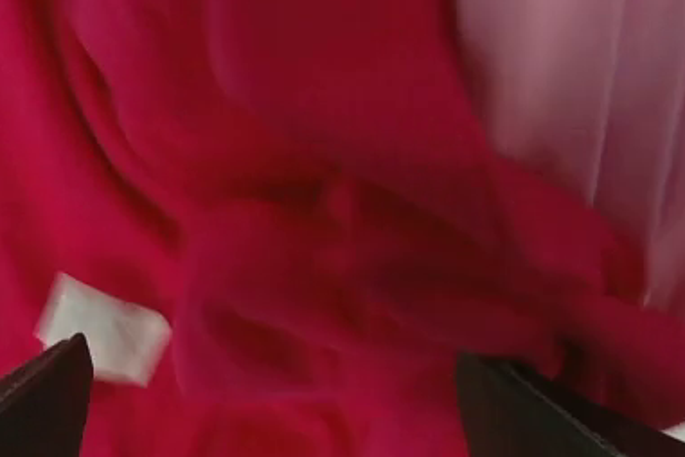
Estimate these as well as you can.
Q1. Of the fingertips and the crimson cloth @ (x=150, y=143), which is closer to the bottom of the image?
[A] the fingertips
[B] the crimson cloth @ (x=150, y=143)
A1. A

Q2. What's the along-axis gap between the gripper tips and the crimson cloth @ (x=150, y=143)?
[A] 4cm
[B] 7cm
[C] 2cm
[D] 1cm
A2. B

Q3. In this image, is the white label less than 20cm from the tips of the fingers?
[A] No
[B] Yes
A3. B

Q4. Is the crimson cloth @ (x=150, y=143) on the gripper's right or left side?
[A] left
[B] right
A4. A

